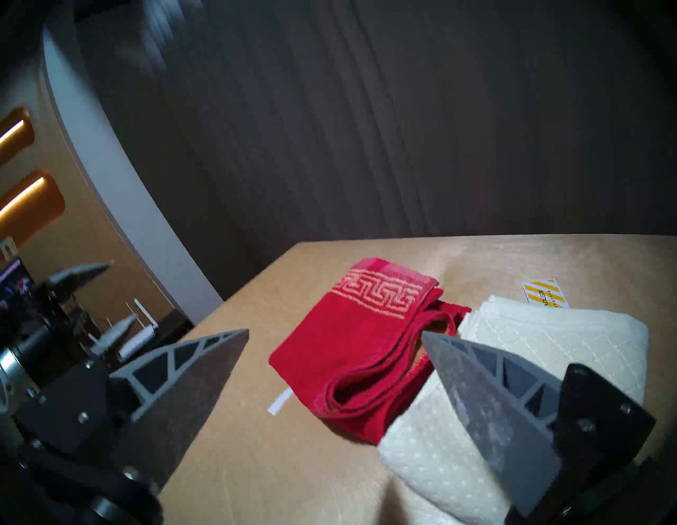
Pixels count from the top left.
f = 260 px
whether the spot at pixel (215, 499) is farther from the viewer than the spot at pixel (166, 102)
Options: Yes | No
No
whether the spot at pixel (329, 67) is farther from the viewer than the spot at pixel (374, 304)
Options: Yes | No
Yes
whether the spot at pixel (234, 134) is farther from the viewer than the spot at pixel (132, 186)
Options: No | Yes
Yes
